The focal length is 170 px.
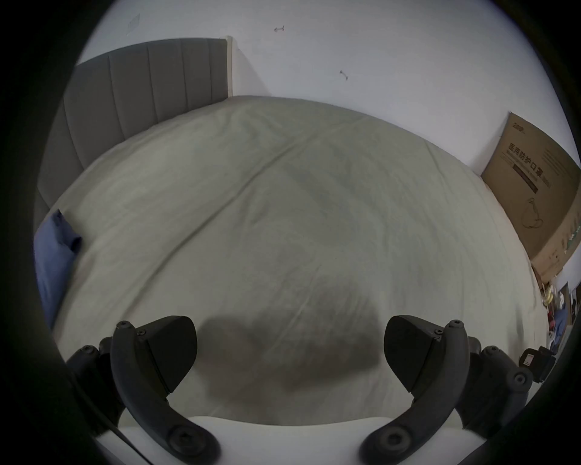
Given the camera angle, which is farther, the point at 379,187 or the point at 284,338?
the point at 379,187

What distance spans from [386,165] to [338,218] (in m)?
0.188

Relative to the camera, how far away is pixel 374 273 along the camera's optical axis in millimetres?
123

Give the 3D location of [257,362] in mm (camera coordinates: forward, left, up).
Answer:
(80, 19, -75)

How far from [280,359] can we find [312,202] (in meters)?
0.138

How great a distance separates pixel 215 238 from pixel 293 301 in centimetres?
7.9

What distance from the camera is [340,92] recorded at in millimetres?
604

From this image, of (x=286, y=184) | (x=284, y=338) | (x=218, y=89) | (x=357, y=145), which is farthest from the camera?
(x=218, y=89)

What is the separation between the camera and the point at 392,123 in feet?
2.010

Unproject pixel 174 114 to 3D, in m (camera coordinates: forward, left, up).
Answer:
(0.463, 0.454, 0.462)

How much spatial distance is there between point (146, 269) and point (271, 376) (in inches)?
4.74

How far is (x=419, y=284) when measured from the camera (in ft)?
0.389

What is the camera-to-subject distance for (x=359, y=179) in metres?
0.210

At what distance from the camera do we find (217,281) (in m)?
0.108

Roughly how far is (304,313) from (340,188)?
14.3 cm

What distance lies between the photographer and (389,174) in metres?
0.233

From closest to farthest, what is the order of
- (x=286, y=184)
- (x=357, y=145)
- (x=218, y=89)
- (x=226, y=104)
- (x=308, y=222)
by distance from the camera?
(x=308, y=222) → (x=286, y=184) → (x=357, y=145) → (x=226, y=104) → (x=218, y=89)

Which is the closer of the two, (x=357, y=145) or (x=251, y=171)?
(x=251, y=171)

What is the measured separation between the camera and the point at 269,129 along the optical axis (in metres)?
0.304

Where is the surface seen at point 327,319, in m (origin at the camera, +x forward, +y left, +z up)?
(0.100, -0.023, -0.056)

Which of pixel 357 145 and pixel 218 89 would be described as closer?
pixel 357 145

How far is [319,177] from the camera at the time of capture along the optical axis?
0.655ft

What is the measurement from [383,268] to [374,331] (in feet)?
0.173
